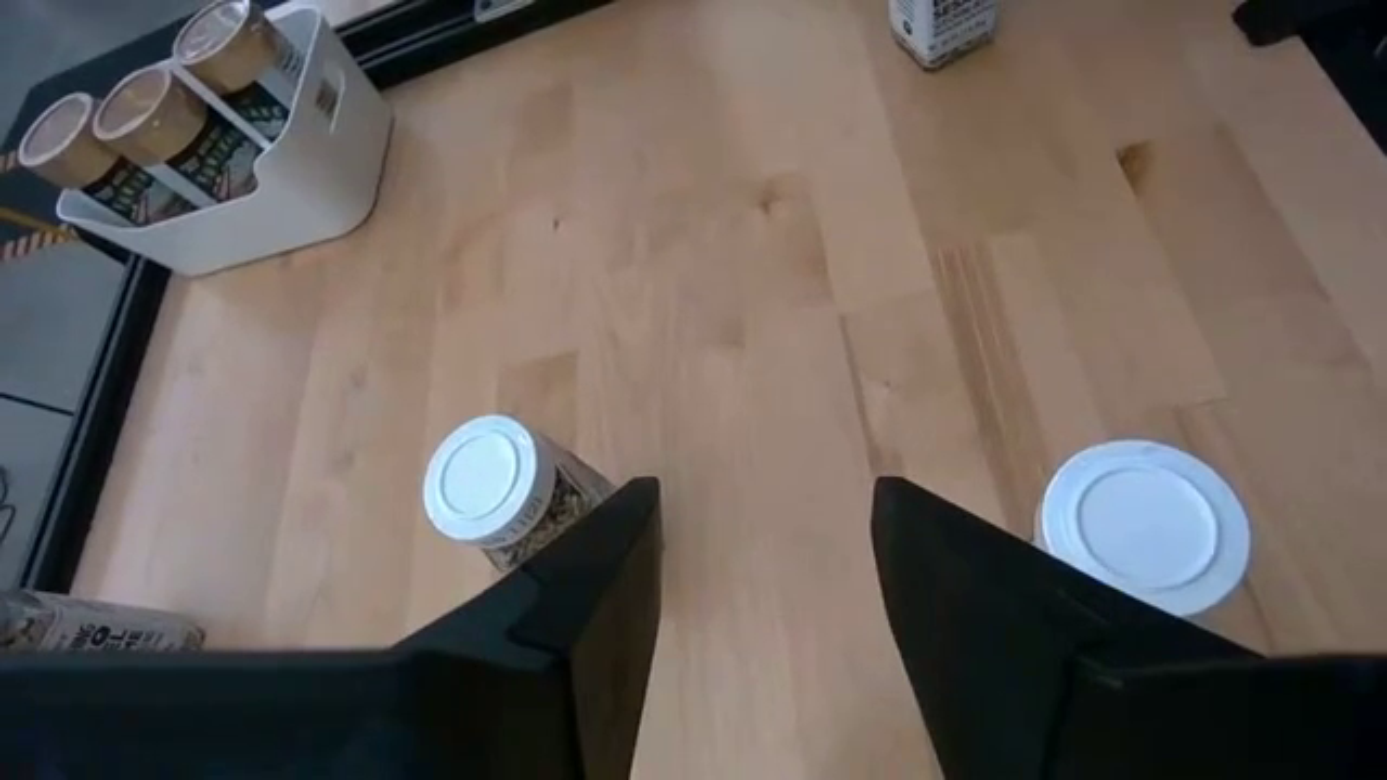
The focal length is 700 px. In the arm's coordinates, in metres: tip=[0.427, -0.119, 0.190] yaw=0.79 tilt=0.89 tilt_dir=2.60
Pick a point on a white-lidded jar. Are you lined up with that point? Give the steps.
White-lidded jar: pixel (1138, 516)
Where the gripper would land, going straight down: (868, 678)
Error right in the picture ≈ 0.076 m
Error up in the picture ≈ 0.020 m
Picture right, in the arm's axes = (cos(yaw), sin(yaw)) = (cos(0.79), sin(0.79)) = (0.704, 0.710)
Picture up, in the arm's axes = (-sin(yaw), cos(yaw)) = (-0.710, 0.704)
Move = error right · picture right + error up · picture up = 0.076 · (0.704, 0.710) + 0.020 · (-0.710, 0.704) = (0.039, 0.068) m
Target = tip + move = (0.427, -0.119) + (0.039, 0.068) = (0.466, -0.051) m
Distance to move = √(0.039² + 0.068²) = 0.078 m
Lined up (within 0.02 m)? 0.078 ≥ 0.02, so no
